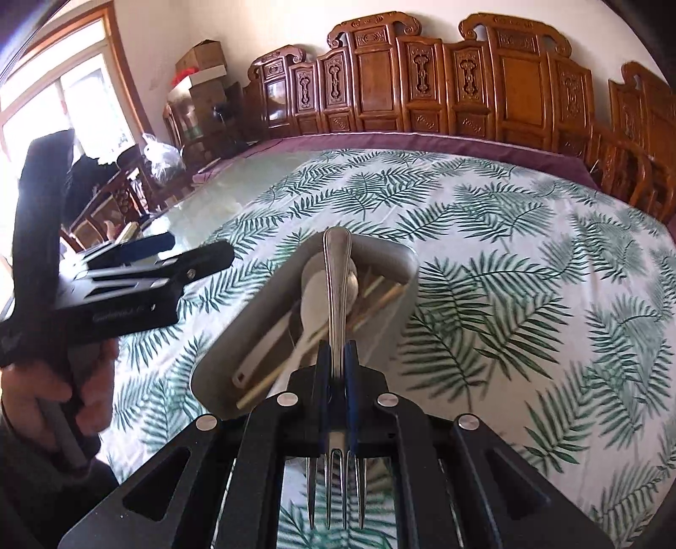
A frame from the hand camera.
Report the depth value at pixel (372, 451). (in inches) 2.6 in
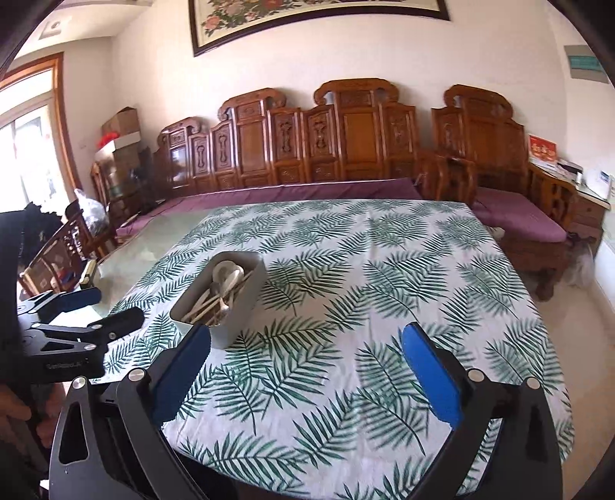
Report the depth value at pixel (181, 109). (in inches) 55.7 in
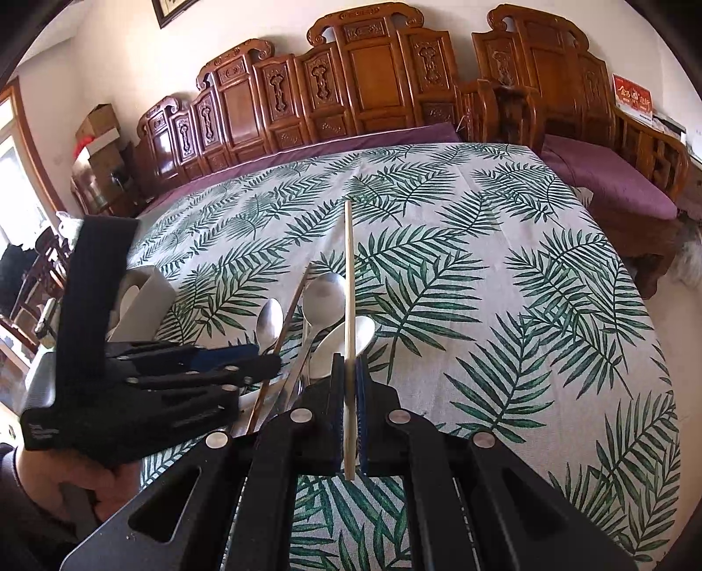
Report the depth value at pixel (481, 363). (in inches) 6.7 in
